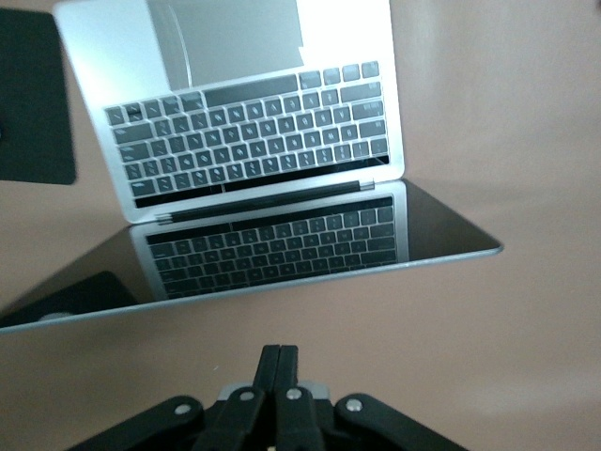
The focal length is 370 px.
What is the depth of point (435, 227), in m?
0.25
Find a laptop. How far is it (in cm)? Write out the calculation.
Position in the image: (230, 107)
Edges: (89, 115), (397, 88)
Size in pixels = sqrt((397 - 89)**2 + (115 - 88)**2) = 309 px
Physical size ~ 30.5 cm
Depth = focal length * physical size / size in pixels = 370 * 30.5 / 309 = 36.5 cm
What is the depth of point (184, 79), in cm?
34.9
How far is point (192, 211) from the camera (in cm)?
39.0
